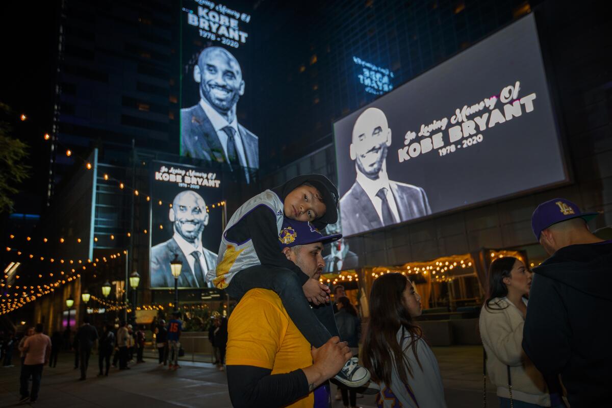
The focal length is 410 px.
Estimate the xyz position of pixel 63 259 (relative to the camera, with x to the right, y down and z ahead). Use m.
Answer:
(-22.83, 5.26, 38.66)

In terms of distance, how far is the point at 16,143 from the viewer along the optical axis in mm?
12992

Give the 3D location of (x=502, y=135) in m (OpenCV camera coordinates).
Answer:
(8.25, -2.87, 17.28)

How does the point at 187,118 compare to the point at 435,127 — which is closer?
the point at 435,127

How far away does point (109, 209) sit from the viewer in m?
35.5

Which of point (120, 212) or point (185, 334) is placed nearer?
point (185, 334)

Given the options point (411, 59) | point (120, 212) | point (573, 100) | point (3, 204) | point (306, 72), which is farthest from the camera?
point (306, 72)

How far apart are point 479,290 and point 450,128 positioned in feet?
30.9

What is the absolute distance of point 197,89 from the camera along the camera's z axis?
4688 cm

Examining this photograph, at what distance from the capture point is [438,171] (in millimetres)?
19562

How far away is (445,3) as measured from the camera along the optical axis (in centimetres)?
4156

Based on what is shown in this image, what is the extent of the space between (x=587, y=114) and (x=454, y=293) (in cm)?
1219

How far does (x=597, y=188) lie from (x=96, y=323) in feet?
136

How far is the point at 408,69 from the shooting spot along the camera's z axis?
1753 inches

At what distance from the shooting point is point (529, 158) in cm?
1662

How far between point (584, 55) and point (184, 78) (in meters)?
40.2

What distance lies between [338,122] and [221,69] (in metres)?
29.2

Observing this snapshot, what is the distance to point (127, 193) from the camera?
36531mm

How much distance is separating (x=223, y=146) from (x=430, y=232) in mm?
29507

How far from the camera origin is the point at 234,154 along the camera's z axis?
46156 millimetres

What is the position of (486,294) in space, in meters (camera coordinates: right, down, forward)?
(1.70, 0.85, 3.88)

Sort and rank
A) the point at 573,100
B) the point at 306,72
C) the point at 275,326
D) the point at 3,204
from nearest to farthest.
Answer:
the point at 275,326 → the point at 3,204 → the point at 573,100 → the point at 306,72

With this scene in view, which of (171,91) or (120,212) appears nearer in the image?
(120,212)
